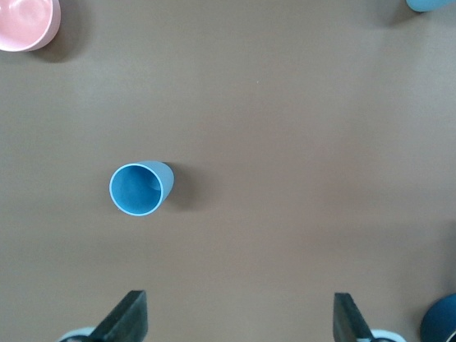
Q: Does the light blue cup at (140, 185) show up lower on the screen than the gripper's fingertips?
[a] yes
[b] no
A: b
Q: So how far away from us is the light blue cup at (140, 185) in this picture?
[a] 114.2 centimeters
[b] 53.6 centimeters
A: b
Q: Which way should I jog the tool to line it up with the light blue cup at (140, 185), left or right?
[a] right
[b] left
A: b
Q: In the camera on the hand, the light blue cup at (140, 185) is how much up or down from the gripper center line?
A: up: 1.5 centimeters
